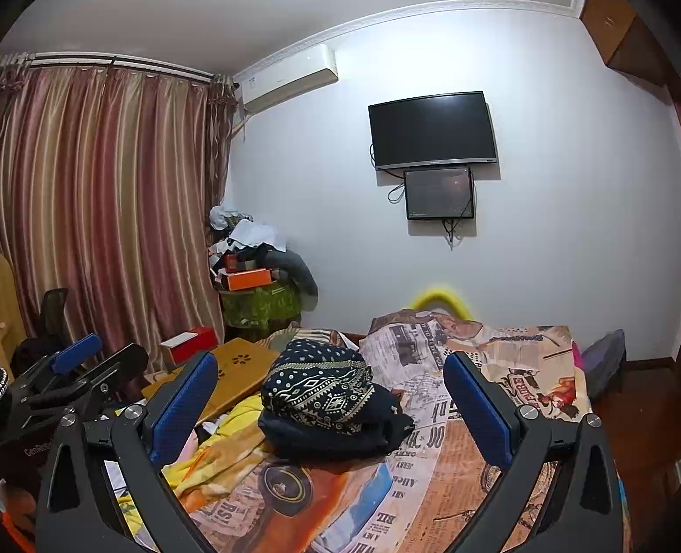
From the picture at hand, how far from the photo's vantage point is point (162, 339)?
1.47 m

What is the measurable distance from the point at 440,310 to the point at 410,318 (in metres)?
0.74

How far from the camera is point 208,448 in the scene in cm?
45.9

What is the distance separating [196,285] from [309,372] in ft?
5.15

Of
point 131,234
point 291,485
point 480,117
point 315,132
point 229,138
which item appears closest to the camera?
point 291,485

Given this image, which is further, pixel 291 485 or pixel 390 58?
pixel 390 58

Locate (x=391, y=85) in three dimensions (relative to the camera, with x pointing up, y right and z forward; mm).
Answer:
(1218, 339, 1389)

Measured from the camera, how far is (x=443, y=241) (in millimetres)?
1494

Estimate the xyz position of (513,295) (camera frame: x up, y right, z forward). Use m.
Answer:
(-0.110, 1.021, 1.351)

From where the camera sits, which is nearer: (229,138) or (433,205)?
(433,205)

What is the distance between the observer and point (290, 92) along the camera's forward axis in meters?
1.69

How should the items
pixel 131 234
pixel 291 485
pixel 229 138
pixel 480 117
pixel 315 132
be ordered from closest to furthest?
pixel 291 485
pixel 480 117
pixel 131 234
pixel 315 132
pixel 229 138

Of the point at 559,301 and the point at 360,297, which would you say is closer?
the point at 559,301

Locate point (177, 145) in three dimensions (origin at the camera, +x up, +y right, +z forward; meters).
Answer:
(0.982, -1.193, 1.565)

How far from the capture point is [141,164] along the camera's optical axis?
1.34m

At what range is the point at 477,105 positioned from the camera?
1147 millimetres

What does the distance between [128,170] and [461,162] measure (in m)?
2.02

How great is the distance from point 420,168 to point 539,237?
799 mm

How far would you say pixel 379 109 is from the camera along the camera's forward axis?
141.1 centimetres

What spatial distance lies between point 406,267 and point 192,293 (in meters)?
1.46

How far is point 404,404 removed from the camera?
619 millimetres

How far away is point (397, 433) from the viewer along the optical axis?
476 millimetres

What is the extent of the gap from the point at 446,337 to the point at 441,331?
0.088 feet
